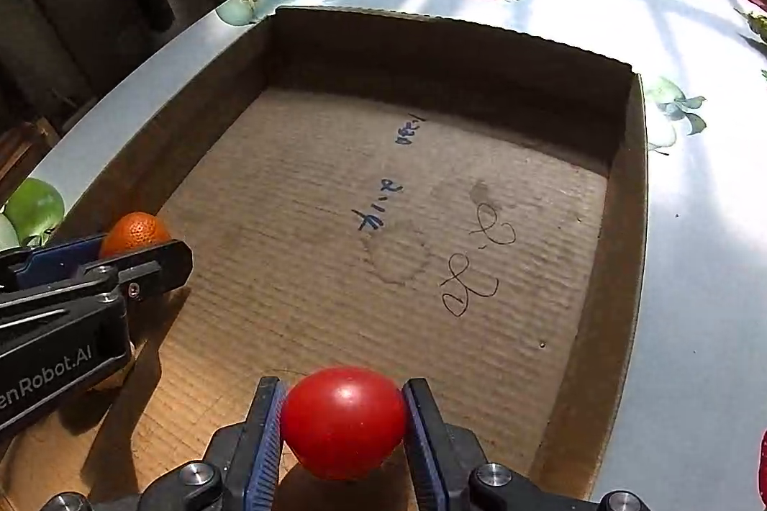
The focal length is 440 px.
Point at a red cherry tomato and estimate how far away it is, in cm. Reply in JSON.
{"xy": [343, 419], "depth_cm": 10.1}
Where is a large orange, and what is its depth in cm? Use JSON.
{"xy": [139, 230], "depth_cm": 15.6}
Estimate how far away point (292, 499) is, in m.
0.123
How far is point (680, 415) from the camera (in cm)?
11.1
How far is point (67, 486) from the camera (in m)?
0.137
